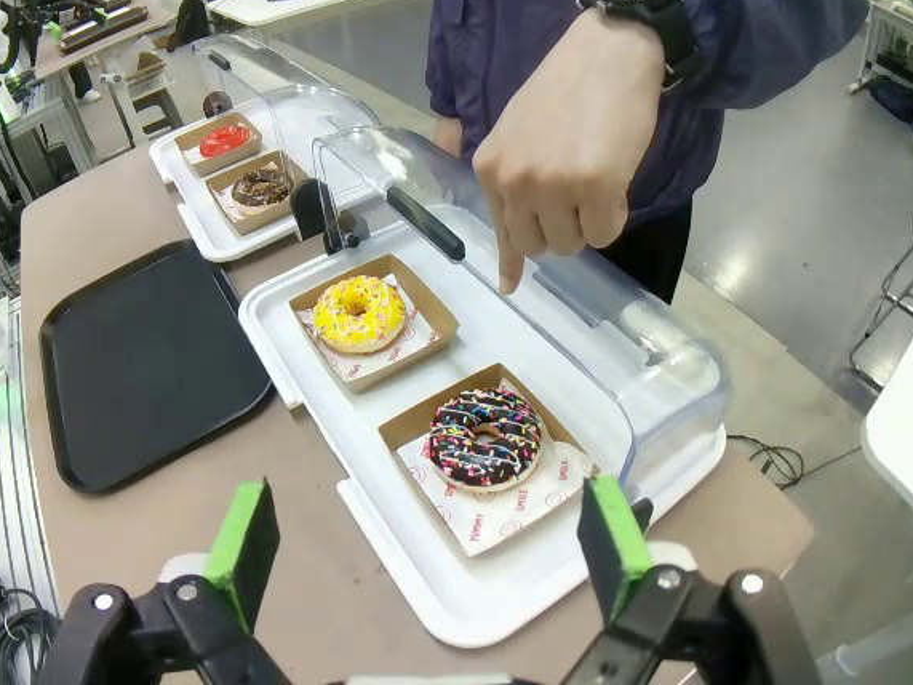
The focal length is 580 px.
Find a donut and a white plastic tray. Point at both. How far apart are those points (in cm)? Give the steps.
Donut: pixel (494, 464), depth ≈ 43.5 cm
White plastic tray: pixel (474, 600), depth ≈ 39.0 cm
Offset across the image ≈ 9.8 cm
Depth offset = 43.5 − 39.0 = 4.5 cm
Total distance = √(offset across the image² + depth offset²) = √(9.8² + 4.5²) = 10.8 cm
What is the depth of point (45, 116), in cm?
188.9
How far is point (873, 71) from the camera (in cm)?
267.4
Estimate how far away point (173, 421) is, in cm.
55.3
